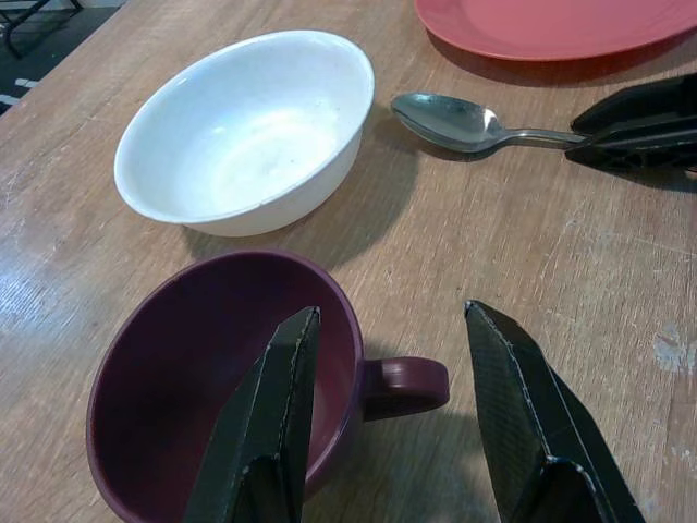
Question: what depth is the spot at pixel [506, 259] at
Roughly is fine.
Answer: 206 mm.

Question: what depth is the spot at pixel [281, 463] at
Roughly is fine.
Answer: 66 mm.

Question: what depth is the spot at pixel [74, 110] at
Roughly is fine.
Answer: 403 mm.

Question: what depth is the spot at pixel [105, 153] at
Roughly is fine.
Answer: 349 mm.

